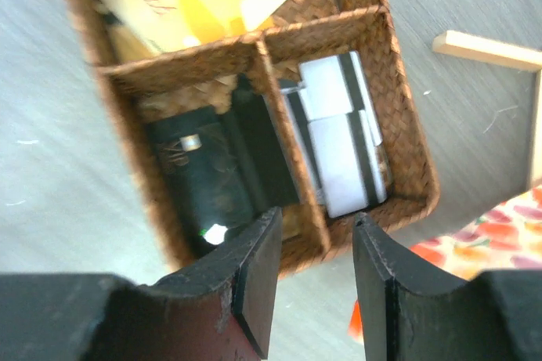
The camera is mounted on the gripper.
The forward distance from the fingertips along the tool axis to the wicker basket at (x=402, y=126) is 12.2 centimeters.
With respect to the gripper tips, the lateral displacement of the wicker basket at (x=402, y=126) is 6.7 centimeters to the right.
